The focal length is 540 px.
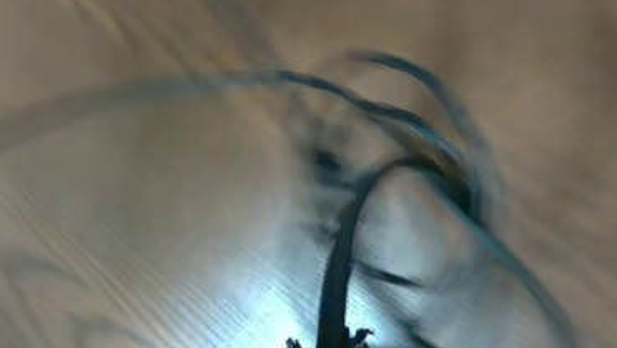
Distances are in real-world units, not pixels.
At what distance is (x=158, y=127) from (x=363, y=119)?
0.159m

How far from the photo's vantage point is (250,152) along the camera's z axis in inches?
14.90

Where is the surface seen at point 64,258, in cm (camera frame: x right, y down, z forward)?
(-20.1, 7.0, 44.1)

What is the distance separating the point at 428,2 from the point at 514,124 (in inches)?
3.61

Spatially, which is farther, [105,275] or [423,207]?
[105,275]

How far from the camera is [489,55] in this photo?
32.1cm

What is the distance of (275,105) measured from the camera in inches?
14.66

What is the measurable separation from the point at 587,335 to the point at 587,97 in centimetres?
13.2

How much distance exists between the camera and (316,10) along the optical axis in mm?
364

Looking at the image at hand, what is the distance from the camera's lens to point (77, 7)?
17.42 inches

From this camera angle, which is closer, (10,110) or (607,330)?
(607,330)

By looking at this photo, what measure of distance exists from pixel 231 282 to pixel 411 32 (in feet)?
0.678

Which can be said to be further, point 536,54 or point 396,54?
point 396,54

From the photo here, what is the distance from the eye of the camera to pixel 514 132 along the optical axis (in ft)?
1.030

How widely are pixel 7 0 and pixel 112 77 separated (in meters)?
0.139

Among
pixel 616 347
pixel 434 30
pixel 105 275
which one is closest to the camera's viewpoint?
pixel 616 347

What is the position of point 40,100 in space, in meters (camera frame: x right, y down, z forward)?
(-0.225, -0.061, 0.455)

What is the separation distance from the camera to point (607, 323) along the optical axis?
29.2 cm

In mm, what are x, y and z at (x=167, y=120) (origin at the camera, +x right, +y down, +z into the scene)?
(-106, -40, 406)

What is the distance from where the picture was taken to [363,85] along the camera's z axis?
1.145ft

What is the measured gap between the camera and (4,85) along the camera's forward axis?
0.472 metres

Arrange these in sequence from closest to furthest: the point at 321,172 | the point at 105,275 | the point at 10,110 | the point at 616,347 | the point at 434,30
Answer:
1. the point at 616,347
2. the point at 434,30
3. the point at 321,172
4. the point at 105,275
5. the point at 10,110

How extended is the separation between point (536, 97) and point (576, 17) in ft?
0.158
